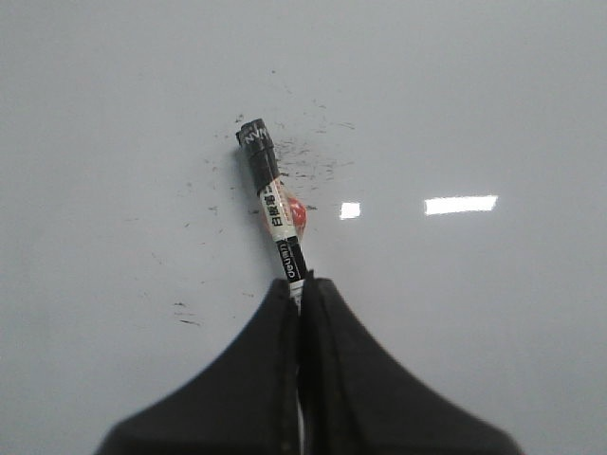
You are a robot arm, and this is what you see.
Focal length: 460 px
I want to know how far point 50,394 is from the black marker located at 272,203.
21.1 centimetres.
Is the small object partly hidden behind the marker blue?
No, it is red.
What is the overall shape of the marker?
Long and thin
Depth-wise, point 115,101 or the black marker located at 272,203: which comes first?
The black marker located at 272,203.
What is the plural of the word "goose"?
The plural of "goose" is "geese".
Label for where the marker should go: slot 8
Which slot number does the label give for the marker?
Slot 8
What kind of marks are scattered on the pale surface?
Small dark smudges and streaks
